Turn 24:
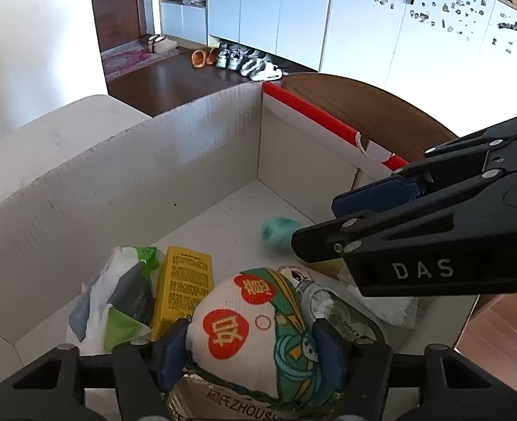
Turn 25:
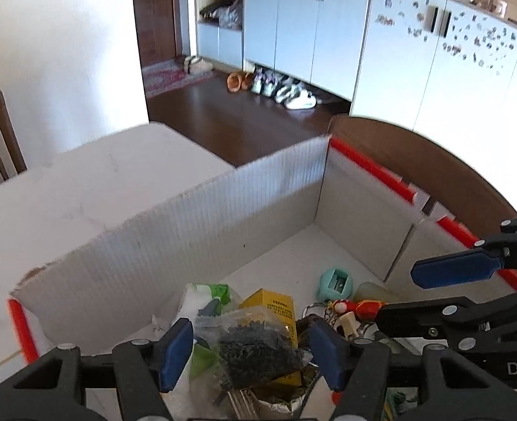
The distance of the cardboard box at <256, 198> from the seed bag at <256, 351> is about 129 millimeters.
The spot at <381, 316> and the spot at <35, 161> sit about 1232 millimeters from each other.
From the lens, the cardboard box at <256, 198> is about 272 millimeters away.
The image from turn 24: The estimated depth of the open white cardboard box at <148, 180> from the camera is 233 millimeters.
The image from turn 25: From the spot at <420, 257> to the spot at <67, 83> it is 1156 millimeters.
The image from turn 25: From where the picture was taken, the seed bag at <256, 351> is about 179 millimeters away.
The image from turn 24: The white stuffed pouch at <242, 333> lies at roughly 125 millimeters from the camera.
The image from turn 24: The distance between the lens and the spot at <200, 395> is 147 millimeters.
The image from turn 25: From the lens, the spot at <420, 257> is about 251 millimeters away.
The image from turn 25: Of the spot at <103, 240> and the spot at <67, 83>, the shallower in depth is the spot at <103, 240>.
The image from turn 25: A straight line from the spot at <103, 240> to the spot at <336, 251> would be 222 millimeters long.
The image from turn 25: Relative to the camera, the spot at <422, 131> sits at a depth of 1633 millimeters.
